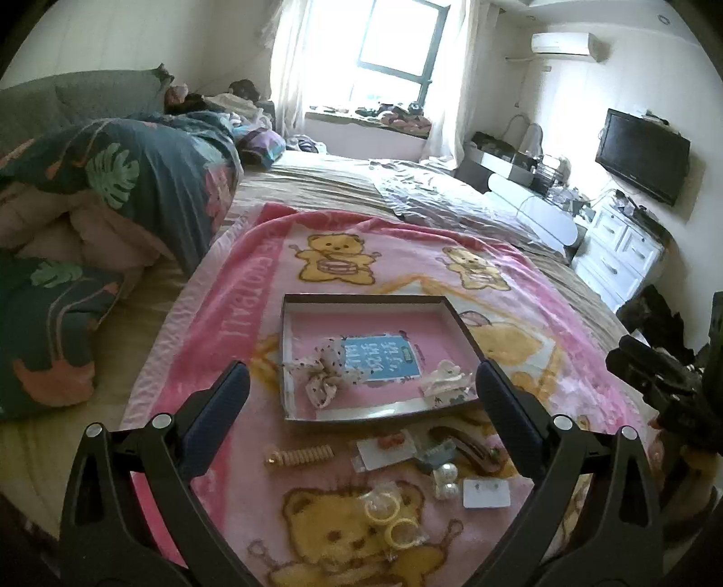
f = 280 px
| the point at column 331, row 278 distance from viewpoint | 22.1 inches |
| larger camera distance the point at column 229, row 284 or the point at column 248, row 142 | The point at column 248, row 142 |
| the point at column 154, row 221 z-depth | 13.5 inches |
